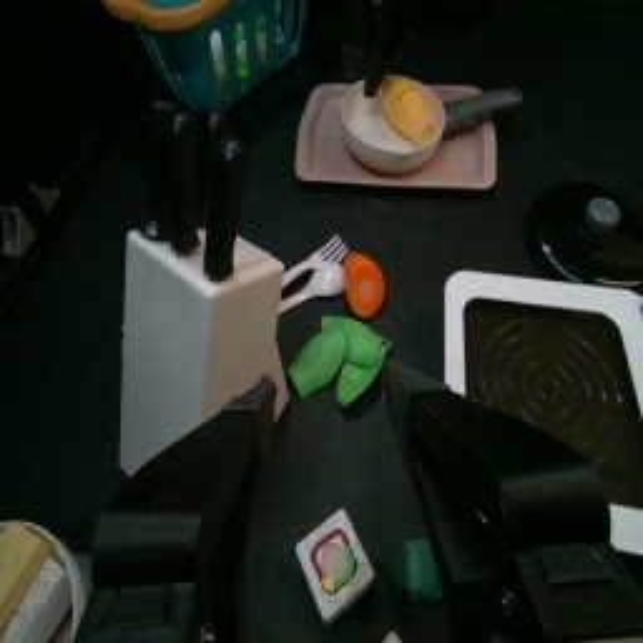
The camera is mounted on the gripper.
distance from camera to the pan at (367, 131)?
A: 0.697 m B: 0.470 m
B: 0.470 m
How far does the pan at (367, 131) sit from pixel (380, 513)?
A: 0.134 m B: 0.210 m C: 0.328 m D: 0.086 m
C: 0.328 m
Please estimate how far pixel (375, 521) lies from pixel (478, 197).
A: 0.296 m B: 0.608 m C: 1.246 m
A: 0.296 m
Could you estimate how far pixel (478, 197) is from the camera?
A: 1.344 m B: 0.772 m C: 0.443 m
C: 0.443 m
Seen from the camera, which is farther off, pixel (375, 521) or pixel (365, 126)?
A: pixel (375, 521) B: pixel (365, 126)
B: pixel (365, 126)
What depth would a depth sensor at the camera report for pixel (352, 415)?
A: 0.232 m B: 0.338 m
B: 0.338 m
